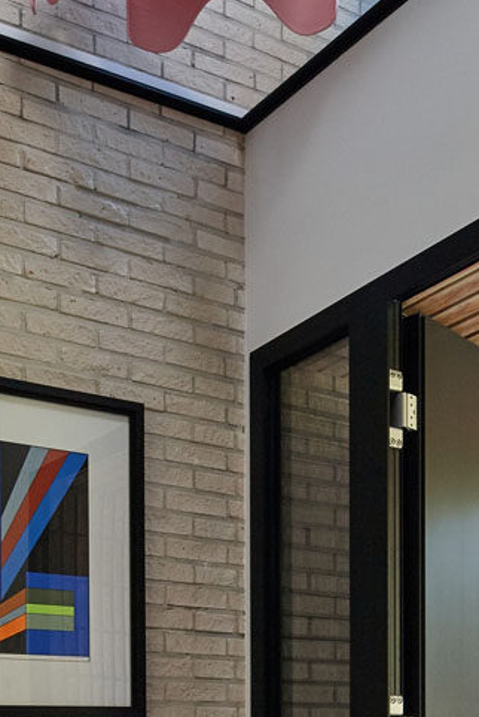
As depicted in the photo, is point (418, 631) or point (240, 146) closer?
point (418, 631)

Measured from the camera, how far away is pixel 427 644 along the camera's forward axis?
3855 mm

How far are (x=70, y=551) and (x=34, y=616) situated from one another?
0.22m

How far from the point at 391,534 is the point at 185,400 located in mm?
904

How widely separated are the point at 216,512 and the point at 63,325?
2.62 feet

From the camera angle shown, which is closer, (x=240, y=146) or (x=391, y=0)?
(x=391, y=0)

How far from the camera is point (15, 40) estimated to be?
13.6ft

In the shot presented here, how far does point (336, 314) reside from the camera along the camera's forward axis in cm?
413

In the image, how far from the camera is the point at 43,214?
417 cm

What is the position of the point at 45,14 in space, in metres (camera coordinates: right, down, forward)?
(-0.62, -1.09, 4.41)

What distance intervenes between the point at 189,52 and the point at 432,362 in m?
1.48

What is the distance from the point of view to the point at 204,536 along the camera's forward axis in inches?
173

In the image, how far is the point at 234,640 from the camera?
442 cm

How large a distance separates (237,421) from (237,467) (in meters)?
0.15

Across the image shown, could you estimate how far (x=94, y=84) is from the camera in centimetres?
435

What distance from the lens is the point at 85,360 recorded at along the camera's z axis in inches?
165

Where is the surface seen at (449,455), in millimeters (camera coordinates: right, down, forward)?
(618, 286, 4056)

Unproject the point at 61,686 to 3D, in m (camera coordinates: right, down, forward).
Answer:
(-0.51, 0.93, 3.96)

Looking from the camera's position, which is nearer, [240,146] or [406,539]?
[406,539]

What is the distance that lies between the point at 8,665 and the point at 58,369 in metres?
0.87

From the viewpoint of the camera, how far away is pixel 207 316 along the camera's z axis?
14.9ft
